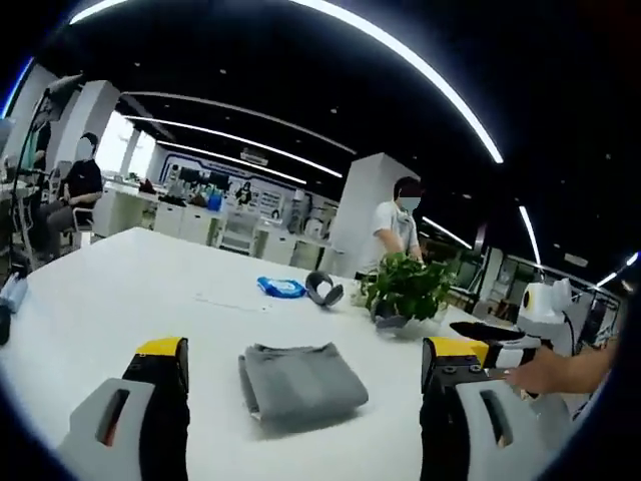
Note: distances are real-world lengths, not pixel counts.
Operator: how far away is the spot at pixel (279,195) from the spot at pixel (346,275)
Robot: roughly 3.61 meters
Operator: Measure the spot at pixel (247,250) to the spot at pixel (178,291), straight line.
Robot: roughly 2.34 meters
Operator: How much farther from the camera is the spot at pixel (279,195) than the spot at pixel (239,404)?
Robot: roughly 5.85 meters
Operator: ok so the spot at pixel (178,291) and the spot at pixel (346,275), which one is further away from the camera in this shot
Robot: the spot at pixel (346,275)
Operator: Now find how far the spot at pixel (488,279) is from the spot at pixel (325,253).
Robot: roughly 4.91 meters
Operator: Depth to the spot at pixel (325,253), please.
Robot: roughly 4.10 meters
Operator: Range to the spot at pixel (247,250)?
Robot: roughly 2.77 meters
